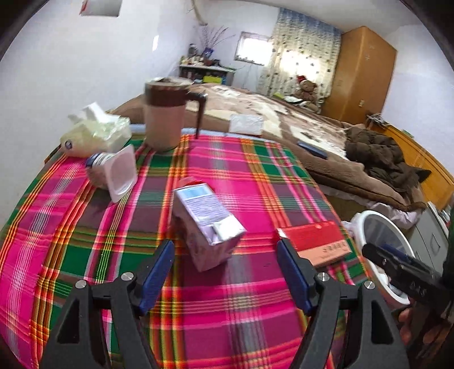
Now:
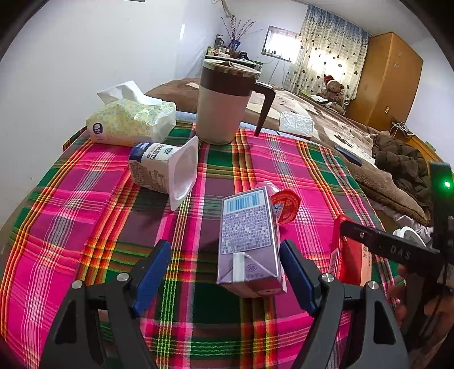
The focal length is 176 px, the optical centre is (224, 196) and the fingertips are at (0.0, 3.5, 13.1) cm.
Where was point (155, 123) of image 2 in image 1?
[108, 138]
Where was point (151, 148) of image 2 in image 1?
[99, 156]
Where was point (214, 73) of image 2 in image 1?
[152, 91]
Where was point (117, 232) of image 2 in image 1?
[77, 220]
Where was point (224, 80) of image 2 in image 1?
[161, 95]
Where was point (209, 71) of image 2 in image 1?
[149, 89]
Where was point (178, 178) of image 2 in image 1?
[116, 177]
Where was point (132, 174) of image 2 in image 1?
[90, 178]
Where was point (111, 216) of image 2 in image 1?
[74, 209]
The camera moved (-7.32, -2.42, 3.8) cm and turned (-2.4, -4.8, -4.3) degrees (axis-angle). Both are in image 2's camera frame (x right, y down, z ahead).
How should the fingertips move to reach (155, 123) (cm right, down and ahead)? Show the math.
In image 1: (108, 138)
Lens distortion: too large to triangulate
Estimated depth ~ 21.1 cm
Right of the camera ~ -9.4 cm
Down from the camera ~ -9.9 cm
Offset = (right, down, depth) - fingertips = (-9.4, -9.9, 21.1) - (0.0, 3.5, 13.1) = (-9.4, -13.4, 8.0) cm
Between the fingers? no
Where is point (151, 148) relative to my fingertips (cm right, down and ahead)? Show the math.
In image 1: (99, 156)
Lens distortion: too large to triangulate
Estimated depth ~ 15.5 cm
Right of the camera ~ -7.0 cm
Down from the camera ~ -4.7 cm
Offset = (right, down, depth) - fingertips = (-7.0, -4.7, 15.5) - (0.0, 3.5, 13.1) = (-7.0, -8.2, 2.4) cm
Between the fingers? no
